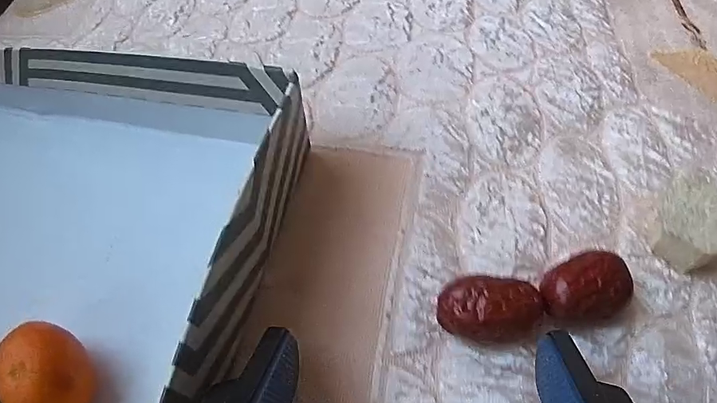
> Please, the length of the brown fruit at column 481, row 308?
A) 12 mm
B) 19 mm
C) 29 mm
C
